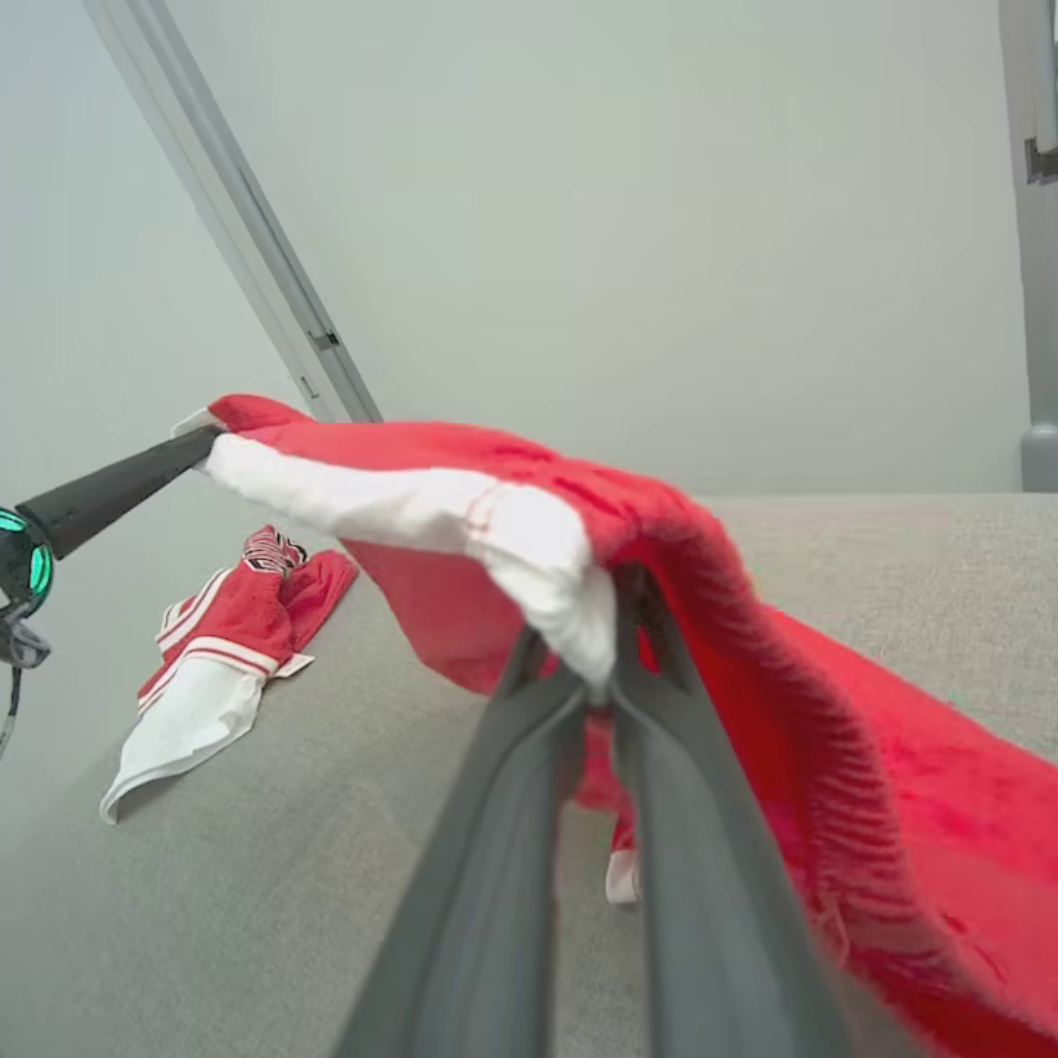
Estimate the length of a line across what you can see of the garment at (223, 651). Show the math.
Physical size ≈ 22.2 cm
Edges: (118, 770), (309, 556)
Apparent size = √((309 - 118)² + (770 - 556)²) = 287 px
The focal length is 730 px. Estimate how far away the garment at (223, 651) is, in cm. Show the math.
Distance from the camera = focal length × physical size / apparent size = 730 × 22.2 / 287 = 56.5 cm
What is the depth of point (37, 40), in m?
0.81
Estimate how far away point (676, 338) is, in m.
0.85
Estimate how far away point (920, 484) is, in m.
0.79
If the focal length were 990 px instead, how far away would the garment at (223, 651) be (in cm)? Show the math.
Distance from the camera = focal length × physical size / apparent size = 990 × 22.2 / 287 = 76.6 cm
